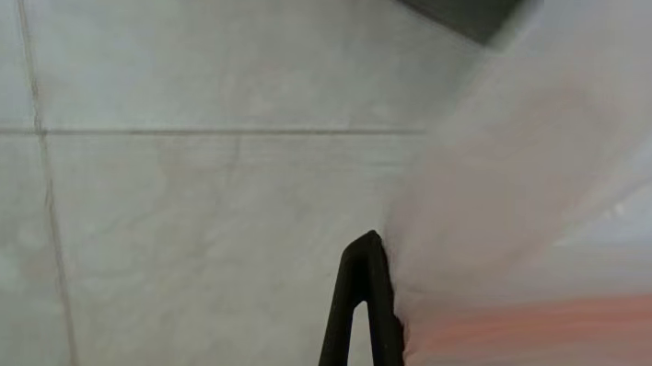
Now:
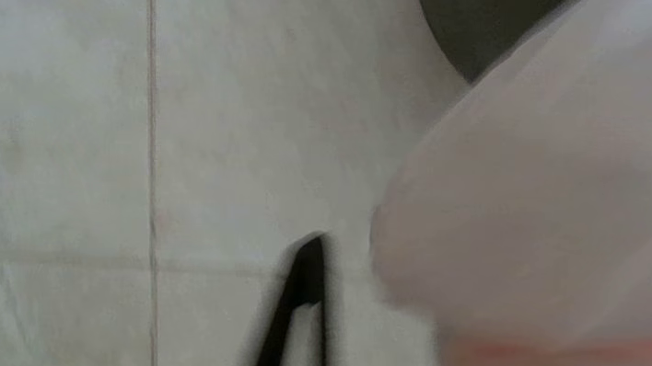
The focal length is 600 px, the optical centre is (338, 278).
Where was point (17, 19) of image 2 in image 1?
out of view
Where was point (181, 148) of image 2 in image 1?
[53, 1]
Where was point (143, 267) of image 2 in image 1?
[28, 134]
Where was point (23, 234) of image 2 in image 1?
out of view
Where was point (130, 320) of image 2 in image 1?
[22, 191]
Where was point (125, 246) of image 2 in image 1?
[6, 113]
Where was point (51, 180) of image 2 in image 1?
out of view
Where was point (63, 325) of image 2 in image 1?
out of view
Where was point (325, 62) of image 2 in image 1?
out of view
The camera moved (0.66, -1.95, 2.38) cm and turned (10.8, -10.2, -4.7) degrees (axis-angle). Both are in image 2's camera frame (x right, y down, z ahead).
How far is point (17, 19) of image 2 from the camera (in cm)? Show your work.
Match in image 1: out of view, so can't triangulate
Depth by eye: about 28.7 cm
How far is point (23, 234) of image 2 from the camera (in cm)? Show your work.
Match in image 1: out of view, so can't triangulate
Depth by eye: about 32.9 cm
